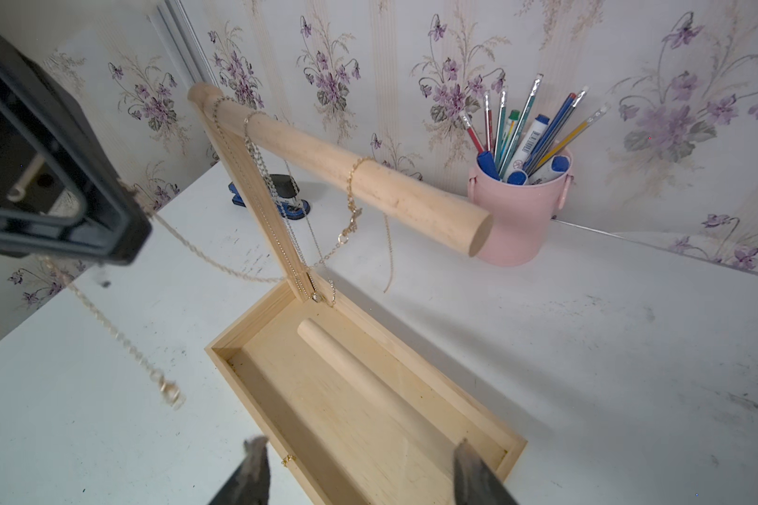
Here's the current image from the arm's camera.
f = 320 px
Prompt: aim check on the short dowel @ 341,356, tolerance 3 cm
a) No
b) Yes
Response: a

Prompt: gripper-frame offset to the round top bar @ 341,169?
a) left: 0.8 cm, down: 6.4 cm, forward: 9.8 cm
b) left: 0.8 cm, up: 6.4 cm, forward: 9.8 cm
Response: b

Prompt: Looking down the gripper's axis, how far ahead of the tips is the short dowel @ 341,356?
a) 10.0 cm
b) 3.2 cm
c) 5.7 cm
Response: a

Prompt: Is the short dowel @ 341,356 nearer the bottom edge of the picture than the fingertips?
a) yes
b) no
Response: b

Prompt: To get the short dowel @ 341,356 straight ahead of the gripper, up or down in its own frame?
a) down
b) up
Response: a

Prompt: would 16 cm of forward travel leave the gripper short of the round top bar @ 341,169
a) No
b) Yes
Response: a

